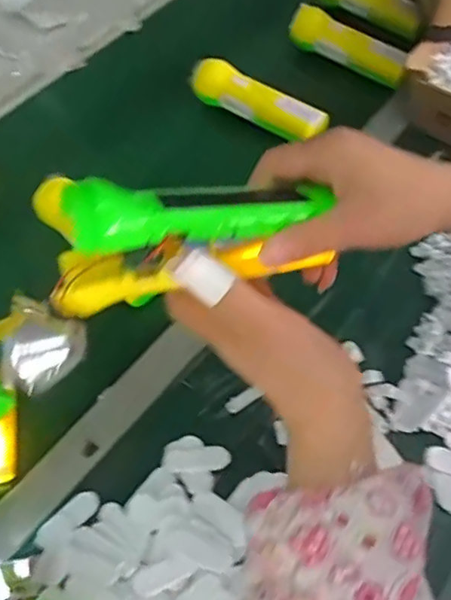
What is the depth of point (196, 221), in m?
0.31
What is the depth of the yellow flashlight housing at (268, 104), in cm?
69.6
